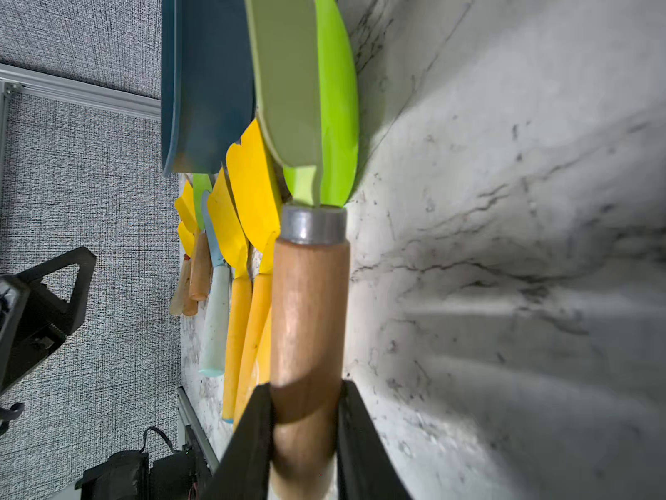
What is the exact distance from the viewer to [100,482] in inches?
14.25

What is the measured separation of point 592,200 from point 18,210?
0.948m

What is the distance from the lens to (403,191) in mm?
110

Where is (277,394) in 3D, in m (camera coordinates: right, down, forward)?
(-0.016, 0.037, 0.077)

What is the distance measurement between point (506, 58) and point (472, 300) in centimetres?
6.4

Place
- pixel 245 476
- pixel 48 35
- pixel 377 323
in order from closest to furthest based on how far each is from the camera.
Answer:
pixel 245 476 < pixel 377 323 < pixel 48 35

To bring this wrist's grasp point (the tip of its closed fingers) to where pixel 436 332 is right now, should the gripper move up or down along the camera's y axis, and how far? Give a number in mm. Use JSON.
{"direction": "up", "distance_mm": 22}

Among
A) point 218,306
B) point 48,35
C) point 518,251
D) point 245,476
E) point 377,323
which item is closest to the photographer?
point 245,476

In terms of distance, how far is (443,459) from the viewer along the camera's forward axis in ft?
0.323

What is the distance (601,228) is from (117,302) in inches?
34.29

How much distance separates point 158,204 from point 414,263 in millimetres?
859

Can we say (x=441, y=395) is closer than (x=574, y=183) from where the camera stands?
No

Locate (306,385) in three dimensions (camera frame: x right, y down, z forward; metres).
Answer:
(-0.007, 0.033, 0.075)

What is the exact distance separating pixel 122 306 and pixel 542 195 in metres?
0.860

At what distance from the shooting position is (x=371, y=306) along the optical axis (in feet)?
0.410

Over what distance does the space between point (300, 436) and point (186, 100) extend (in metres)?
0.220

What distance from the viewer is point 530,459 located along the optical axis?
0.259ft

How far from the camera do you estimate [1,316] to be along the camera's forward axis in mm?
151

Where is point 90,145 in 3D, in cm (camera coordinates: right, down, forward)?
(-65.9, -26.5, 68.1)

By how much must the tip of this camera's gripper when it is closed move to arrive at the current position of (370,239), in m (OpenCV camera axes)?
(0.026, -0.053, 0.029)

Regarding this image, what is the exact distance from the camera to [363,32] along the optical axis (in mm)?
127

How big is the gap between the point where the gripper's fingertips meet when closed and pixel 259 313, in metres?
0.104

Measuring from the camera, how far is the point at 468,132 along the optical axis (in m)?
0.090

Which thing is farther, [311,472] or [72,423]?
[72,423]

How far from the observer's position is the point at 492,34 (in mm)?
84

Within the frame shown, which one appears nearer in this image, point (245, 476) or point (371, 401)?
point (245, 476)

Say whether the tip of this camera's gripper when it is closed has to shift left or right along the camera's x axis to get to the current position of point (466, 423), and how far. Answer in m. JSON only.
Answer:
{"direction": "right", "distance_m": 0.051}
